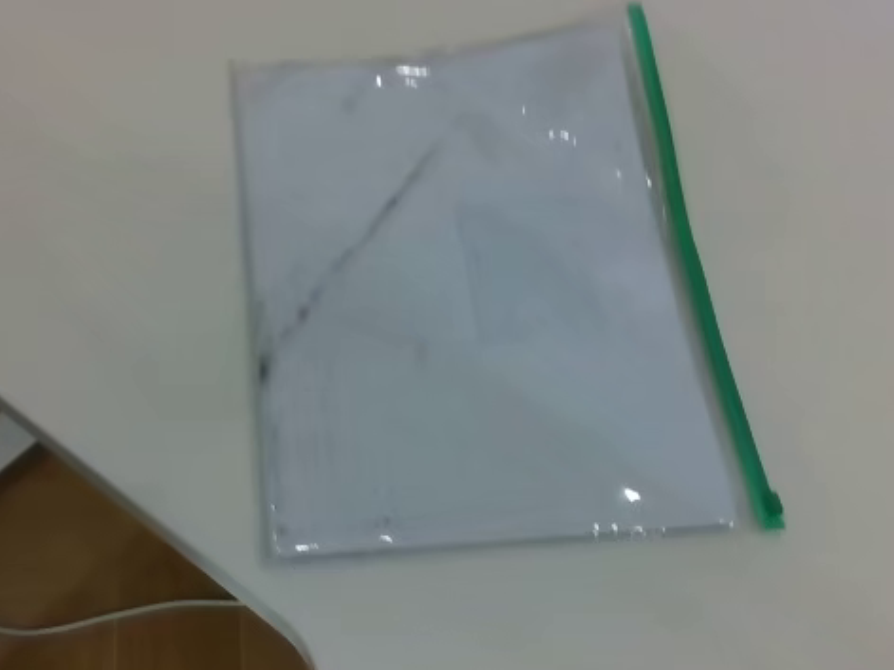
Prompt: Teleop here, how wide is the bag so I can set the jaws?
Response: 21.9 centimeters

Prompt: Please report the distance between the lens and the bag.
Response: 58.5 centimeters

